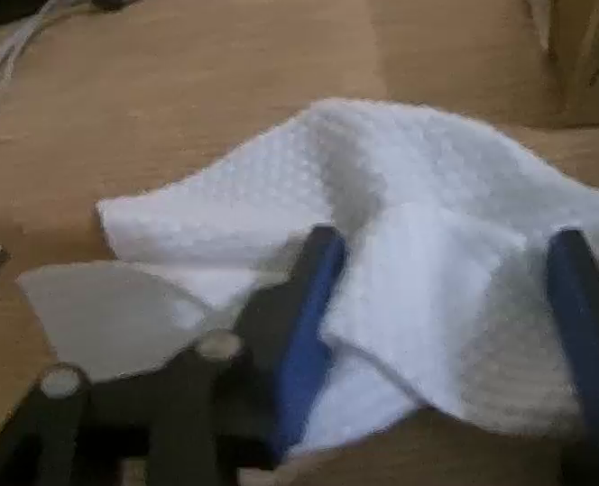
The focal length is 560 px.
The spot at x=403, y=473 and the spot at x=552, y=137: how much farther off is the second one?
Roughly 1.1 inches.
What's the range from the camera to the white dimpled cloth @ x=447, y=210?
The depth is 4.8 inches.
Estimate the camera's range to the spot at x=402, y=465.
Depth: 4.4 inches.
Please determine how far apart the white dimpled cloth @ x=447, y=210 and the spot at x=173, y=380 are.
Looks like 2.9 inches.
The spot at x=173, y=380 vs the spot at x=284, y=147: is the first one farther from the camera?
No.
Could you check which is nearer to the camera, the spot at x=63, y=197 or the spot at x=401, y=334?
That's the spot at x=401, y=334.
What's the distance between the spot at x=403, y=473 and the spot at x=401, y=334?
I'd say 1.3 inches.
